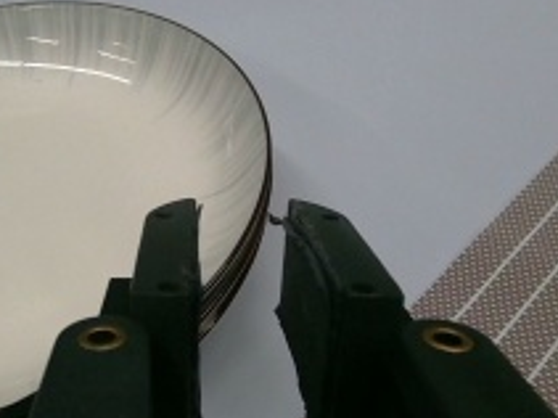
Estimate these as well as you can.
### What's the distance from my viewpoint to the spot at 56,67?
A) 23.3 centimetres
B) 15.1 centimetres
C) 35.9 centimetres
A)

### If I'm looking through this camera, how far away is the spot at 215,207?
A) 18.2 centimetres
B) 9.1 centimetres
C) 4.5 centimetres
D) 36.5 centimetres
A)

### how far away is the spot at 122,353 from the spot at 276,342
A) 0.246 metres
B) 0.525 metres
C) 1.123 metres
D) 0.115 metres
D)

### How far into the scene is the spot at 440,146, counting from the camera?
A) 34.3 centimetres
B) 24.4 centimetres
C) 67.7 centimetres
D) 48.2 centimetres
B)

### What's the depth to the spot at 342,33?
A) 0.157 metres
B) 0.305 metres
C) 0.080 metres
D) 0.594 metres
B)

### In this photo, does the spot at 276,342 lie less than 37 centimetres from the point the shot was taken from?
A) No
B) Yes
B)

